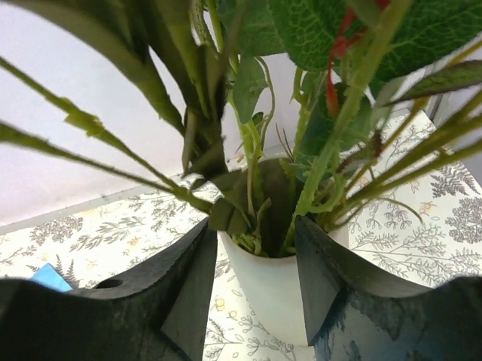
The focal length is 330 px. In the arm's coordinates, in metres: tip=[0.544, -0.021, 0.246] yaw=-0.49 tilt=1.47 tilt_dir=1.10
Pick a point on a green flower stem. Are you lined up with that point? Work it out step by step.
Green flower stem: pixel (303, 206)
Spot straight below the gripper: (255, 224)
Gap right in the image ≈ 0.024 m
Gap up in the image ≈ 0.005 m
Image right, in the arm's axes = (cos(yaw), sin(yaw)) = (cos(-0.49), sin(-0.49)) = (0.882, -0.471)
Image up, in the arm's axes = (-sin(yaw), cos(yaw)) = (0.471, 0.882)
Move = gap right × image right + gap up × image up = 0.024 × (0.882, -0.471) + 0.005 × (0.471, 0.882) = (0.024, -0.007) m
Goal = tip + move = (0.544, -0.021) + (0.024, -0.007) = (0.568, -0.028) m
Distance to move = √(0.024² + (-0.007)²) = 0.025 m
Lined up (within 0.02 m)? 0.025 ≥ 0.02, so no
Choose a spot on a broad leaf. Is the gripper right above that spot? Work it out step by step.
Broad leaf: pixel (250, 84)
Spot straight below the gripper: (255, 224)
Gap right in the image ≈ 0.004 m
Gap up in the image ≈ 0.056 m
Image right, in the arm's axes = (cos(yaw), sin(yaw)) = (cos(-0.49), sin(-0.49)) = (0.882, -0.471)
Image up, in the arm's axes = (-sin(yaw), cos(yaw)) = (0.471, 0.882)
Move = gap right × image right + gap up × image up = 0.004 × (0.882, -0.471) + 0.056 × (0.471, 0.882) = (0.030, 0.048) m
Goal = tip + move = (0.544, -0.021) + (0.030, 0.048) = (0.574, 0.027) m
Distance to move = √(0.030² + 0.048²) = 0.057 m
Lined up (within 0.02 m)? 0.057 ≥ 0.02, so no
